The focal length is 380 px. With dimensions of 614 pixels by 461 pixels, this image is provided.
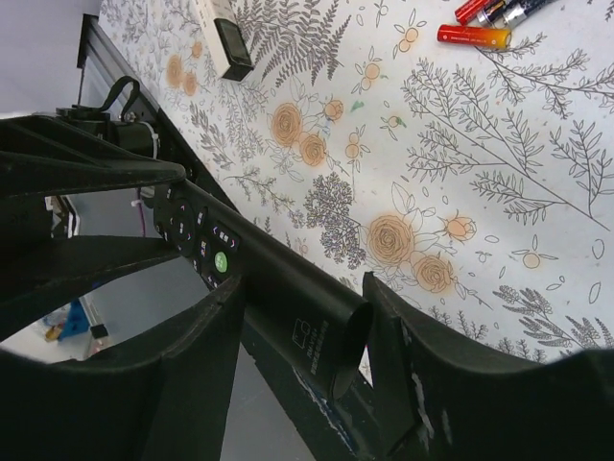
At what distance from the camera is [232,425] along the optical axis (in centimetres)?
47.9

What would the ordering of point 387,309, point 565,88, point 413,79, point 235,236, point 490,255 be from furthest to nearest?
point 413,79
point 490,255
point 565,88
point 235,236
point 387,309

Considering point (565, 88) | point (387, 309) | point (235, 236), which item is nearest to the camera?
point (387, 309)

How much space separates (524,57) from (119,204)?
617 millimetres

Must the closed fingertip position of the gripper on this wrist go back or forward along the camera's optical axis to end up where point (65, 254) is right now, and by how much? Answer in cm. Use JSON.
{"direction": "forward", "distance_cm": 4.7}

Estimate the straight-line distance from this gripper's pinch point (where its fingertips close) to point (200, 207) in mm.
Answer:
63

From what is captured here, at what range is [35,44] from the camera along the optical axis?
0.610 metres

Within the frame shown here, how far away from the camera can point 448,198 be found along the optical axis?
256 millimetres

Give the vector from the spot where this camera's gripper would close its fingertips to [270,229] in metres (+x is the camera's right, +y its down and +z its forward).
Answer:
(-0.036, -0.025, 0.234)

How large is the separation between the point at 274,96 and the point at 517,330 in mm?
278

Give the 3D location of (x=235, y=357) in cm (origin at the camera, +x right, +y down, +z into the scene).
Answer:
(-2.4, 4.1, 12.6)

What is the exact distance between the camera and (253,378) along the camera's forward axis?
0.435m

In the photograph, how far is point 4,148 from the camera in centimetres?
17.1

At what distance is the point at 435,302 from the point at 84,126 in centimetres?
40.4

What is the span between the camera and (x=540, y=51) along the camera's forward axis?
0.210 metres

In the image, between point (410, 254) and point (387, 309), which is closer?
point (387, 309)

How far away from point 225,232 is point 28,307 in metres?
0.096

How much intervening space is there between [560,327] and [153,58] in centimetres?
53.7

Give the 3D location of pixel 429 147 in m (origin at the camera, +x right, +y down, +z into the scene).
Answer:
(0.084, -0.060, 0.260)

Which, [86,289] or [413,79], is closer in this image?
[86,289]

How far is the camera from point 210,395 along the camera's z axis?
0.304ft

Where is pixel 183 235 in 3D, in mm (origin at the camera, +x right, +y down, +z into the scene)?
(-61, 1, 187)

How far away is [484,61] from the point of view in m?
0.229

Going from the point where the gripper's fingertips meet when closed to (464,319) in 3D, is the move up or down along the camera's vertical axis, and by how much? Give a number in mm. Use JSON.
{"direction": "down", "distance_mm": 39}

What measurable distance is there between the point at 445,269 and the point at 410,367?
0.200m

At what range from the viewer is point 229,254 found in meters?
0.155

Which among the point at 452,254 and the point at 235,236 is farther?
the point at 452,254
